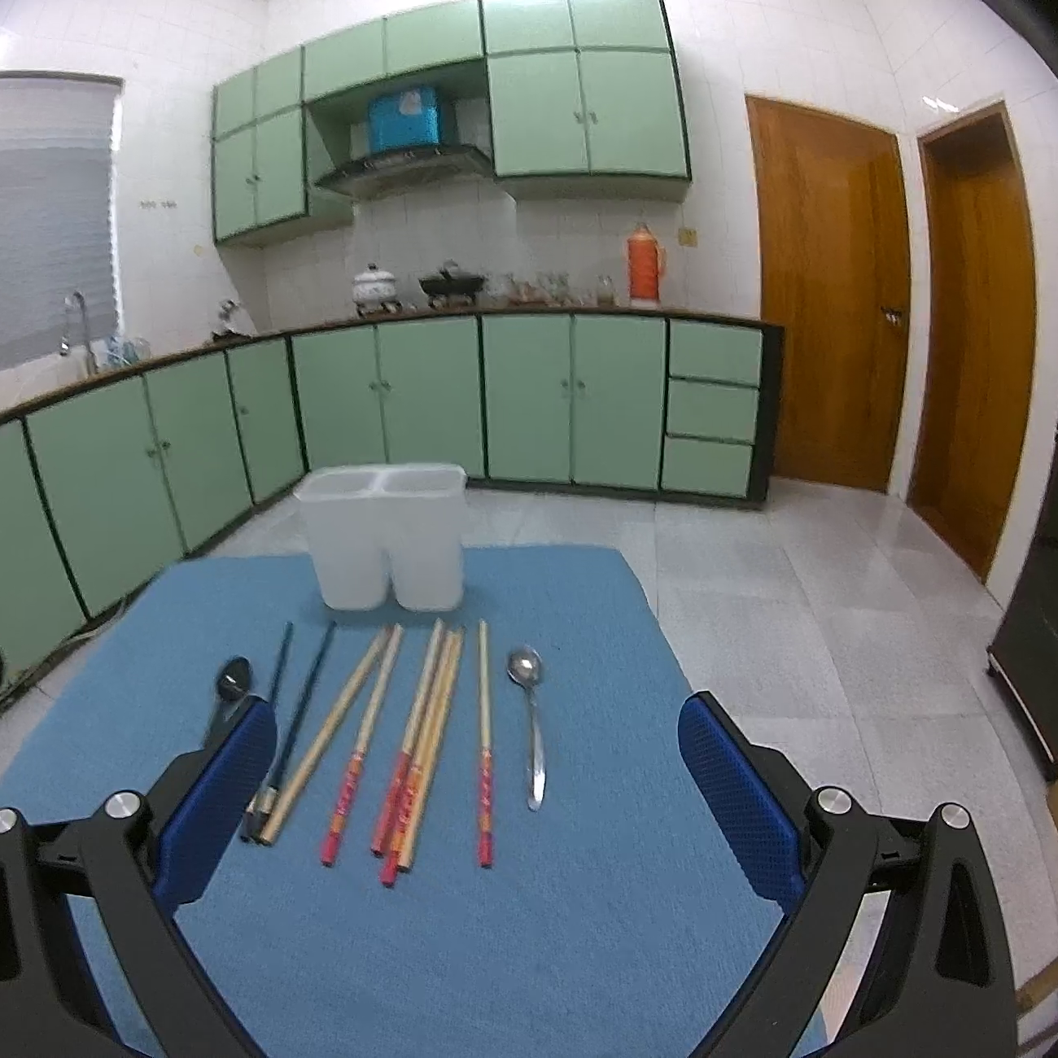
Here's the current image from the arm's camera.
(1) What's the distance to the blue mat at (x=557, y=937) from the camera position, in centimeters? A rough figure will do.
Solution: ~20 centimeters
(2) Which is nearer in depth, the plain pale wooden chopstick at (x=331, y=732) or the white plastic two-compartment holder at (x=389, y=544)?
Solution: the plain pale wooden chopstick
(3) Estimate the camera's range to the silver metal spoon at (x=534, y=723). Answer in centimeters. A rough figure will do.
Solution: ~34 centimeters
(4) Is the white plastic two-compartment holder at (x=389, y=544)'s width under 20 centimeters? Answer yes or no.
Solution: yes
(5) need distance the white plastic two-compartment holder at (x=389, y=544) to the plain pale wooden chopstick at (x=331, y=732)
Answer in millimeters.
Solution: ~180 millimeters
